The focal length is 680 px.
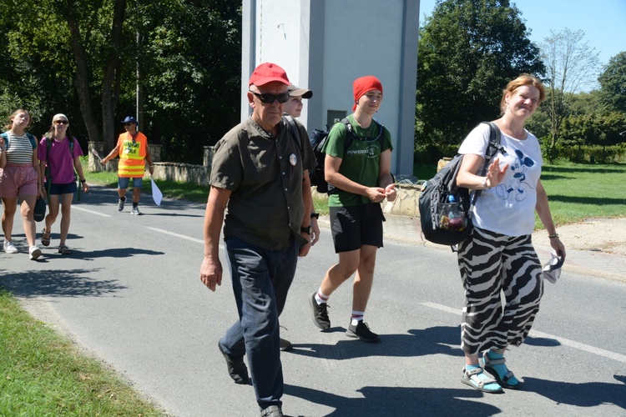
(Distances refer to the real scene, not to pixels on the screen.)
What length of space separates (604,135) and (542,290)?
60.0 metres

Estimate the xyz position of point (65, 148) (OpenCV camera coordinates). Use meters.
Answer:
(-3.34, -0.82, 9.15)

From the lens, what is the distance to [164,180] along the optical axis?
22.9 m

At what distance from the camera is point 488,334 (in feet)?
14.4

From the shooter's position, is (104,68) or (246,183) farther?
(104,68)

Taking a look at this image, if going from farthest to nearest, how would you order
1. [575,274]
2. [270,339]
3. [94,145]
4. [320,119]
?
[94,145] > [320,119] > [575,274] > [270,339]

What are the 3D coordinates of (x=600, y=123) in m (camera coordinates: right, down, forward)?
(25.34, -7.47, 59.72)

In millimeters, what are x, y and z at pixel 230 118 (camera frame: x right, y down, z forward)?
(-3909, -4306, 32219)

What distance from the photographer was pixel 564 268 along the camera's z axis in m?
8.81

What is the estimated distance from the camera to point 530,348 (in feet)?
17.5

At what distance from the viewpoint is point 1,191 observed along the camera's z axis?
868 cm

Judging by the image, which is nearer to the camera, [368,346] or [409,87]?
[368,346]

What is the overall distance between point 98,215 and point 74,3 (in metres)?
14.8

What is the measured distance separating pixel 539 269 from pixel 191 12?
28.1 metres

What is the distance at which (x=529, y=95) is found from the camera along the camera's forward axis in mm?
4199

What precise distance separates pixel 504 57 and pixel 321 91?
31568mm

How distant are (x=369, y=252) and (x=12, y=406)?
2706 mm

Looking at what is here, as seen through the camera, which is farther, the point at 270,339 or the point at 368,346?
the point at 368,346

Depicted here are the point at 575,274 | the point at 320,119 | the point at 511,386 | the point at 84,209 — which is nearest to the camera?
the point at 511,386

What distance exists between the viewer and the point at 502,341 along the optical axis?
14.4 ft

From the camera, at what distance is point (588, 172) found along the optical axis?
3803cm

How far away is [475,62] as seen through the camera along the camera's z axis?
47.0m

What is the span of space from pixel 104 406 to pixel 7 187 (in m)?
5.72
